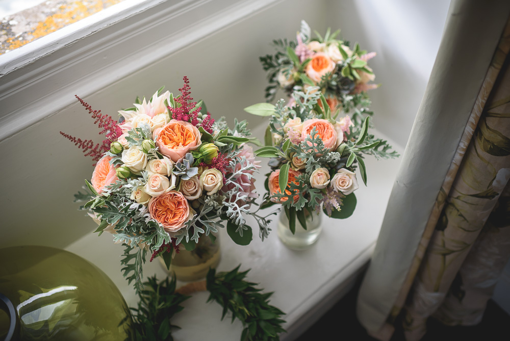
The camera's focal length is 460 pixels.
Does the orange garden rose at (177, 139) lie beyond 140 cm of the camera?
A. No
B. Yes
A
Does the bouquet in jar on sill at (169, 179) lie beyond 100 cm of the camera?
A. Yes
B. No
B
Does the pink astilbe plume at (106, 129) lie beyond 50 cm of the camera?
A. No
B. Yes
B
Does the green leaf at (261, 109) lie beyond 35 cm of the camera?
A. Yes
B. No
A
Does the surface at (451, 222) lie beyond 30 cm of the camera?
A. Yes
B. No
A
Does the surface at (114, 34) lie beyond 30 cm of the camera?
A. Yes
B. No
A
